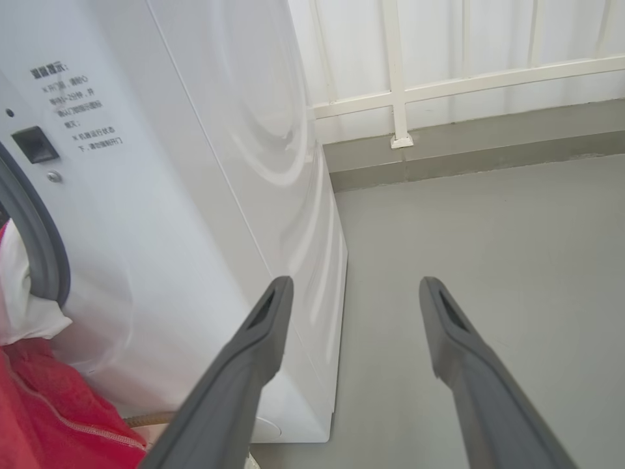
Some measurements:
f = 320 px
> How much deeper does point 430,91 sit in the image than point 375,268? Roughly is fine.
18cm.
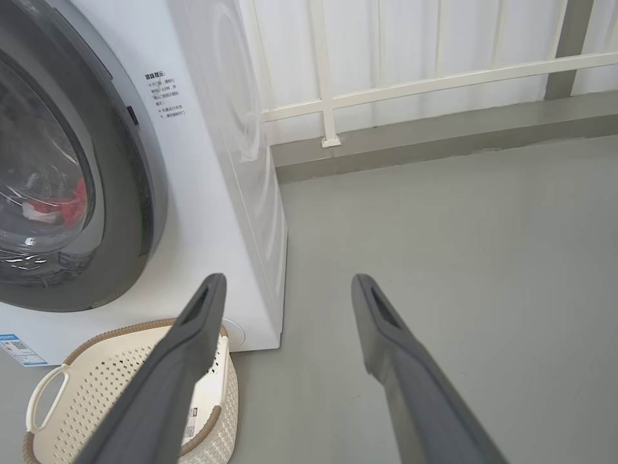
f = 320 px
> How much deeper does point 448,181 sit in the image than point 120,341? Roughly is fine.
48cm.
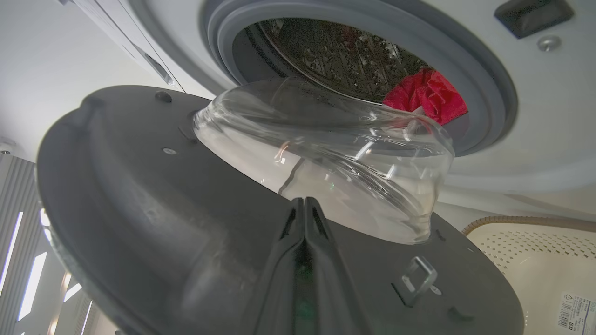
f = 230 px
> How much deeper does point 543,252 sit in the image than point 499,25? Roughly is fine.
27cm.
